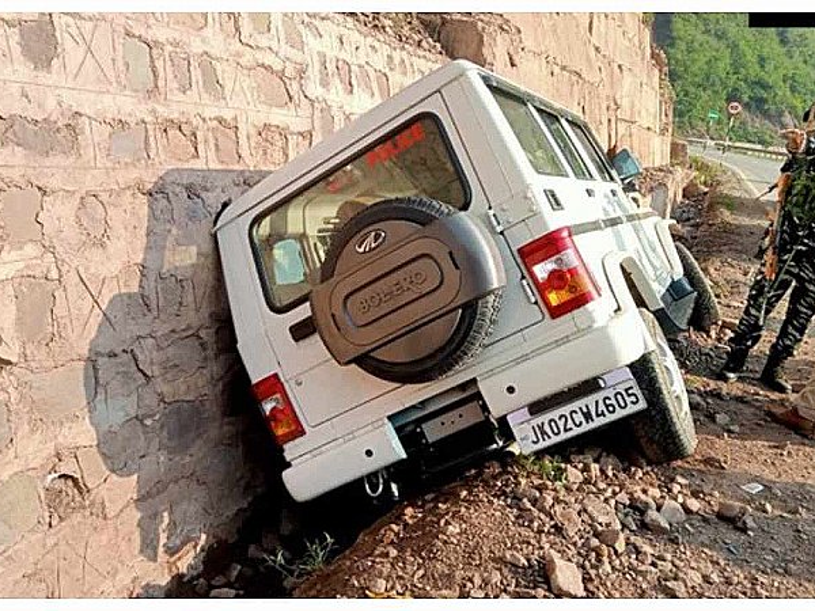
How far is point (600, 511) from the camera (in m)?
3.121
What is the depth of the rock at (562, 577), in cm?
273.2
